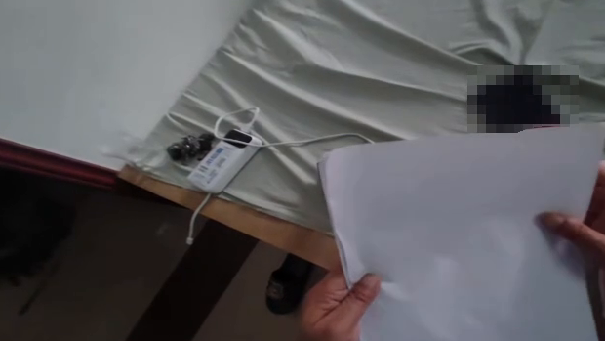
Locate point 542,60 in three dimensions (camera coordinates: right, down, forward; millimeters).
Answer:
(324, -203, 381)

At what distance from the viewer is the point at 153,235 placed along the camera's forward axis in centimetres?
156.3

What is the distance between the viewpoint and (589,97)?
318 millimetres

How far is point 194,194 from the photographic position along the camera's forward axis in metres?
0.640

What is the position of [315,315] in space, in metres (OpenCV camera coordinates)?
(0.008, 0.150, 0.230)

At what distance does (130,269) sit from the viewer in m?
1.564

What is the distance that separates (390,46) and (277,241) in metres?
0.467

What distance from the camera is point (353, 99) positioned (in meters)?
0.530

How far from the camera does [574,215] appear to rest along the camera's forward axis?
0.197 metres

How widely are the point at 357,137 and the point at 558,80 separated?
293 mm

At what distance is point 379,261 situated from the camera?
24.4 centimetres

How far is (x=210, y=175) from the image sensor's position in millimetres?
593

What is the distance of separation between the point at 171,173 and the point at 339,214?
1.858 feet

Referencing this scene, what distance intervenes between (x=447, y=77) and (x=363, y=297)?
426 mm

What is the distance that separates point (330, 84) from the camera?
0.576 meters

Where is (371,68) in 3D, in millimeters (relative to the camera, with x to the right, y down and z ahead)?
(120, -223, 543)
